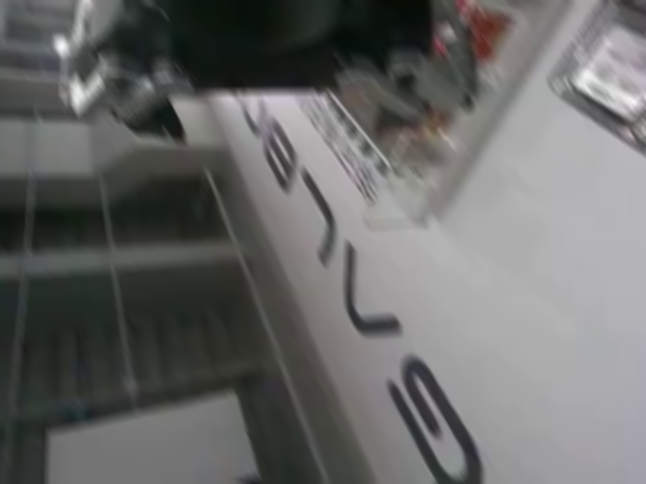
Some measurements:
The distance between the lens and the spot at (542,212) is 1.71m.
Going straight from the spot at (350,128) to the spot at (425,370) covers 1.30m.
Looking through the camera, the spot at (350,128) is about 2.05m away.
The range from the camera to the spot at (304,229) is 3.43m.
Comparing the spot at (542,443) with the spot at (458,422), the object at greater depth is the spot at (458,422).
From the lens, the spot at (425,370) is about 2.33m away.
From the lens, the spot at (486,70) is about 1.70m away.
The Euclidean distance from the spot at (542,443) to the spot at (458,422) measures 0.44m.
